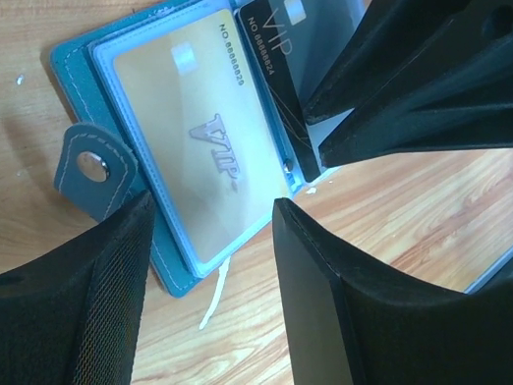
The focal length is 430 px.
Q: Is it wrong to say that the black card at (295,22) sits right of the gold card at (185,73) from the camera's point of view?
A: no
Q: Does the black card at (295,22) sit sideways between the gold card at (185,73) and the image's left edge?
A: no
